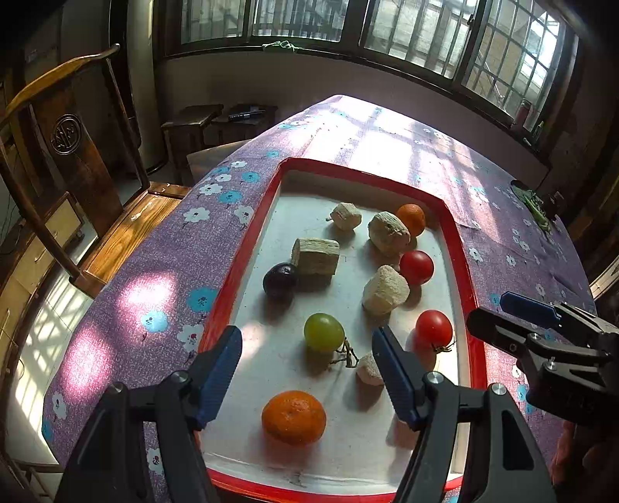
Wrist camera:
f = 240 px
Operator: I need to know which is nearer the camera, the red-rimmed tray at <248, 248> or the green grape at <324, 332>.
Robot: the green grape
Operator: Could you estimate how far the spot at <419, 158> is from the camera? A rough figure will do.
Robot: approximately 15 inches
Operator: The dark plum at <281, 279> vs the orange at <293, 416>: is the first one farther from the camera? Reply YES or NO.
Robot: YES
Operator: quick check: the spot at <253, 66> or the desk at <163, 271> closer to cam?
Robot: the desk at <163, 271>
